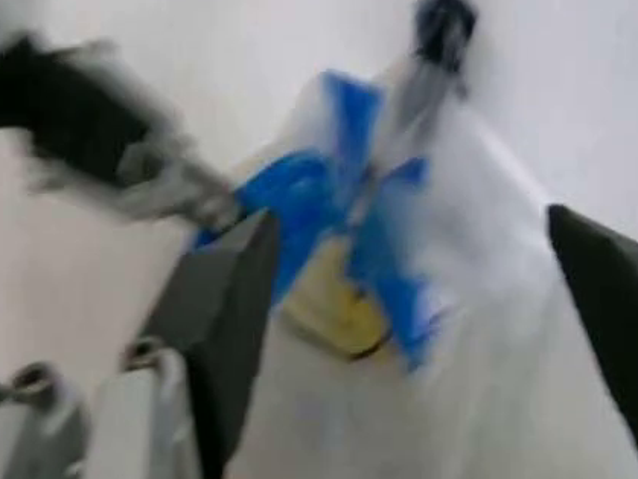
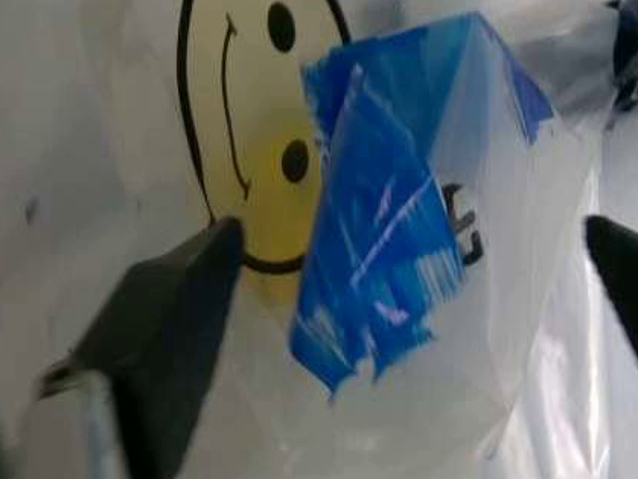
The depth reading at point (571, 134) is 25.9 cm.
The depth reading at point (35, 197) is 36.7 cm.
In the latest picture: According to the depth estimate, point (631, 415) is 25.1 cm from the camera.
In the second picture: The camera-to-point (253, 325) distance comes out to 26.7 cm.
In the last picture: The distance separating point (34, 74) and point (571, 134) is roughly 36.8 cm.
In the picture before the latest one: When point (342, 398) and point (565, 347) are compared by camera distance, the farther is point (342, 398).
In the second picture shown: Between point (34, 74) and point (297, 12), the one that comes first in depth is point (297, 12).
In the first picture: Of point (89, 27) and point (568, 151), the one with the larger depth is point (89, 27).
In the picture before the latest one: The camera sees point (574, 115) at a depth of 40.2 cm.
